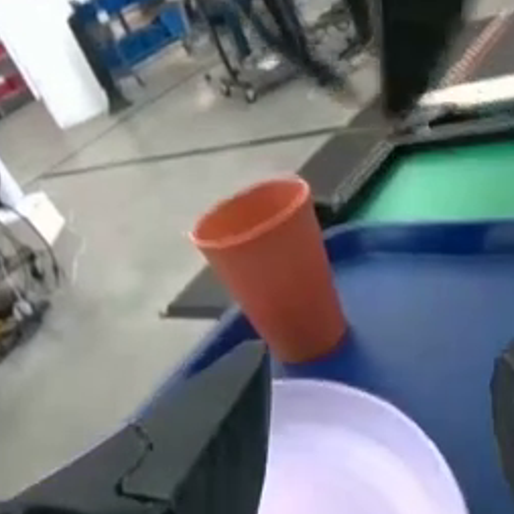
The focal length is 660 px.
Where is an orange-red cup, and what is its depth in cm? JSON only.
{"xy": [273, 269], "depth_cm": 41.1}
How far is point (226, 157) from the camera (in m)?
3.71
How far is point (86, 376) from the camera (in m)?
2.29
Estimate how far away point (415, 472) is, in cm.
30.6
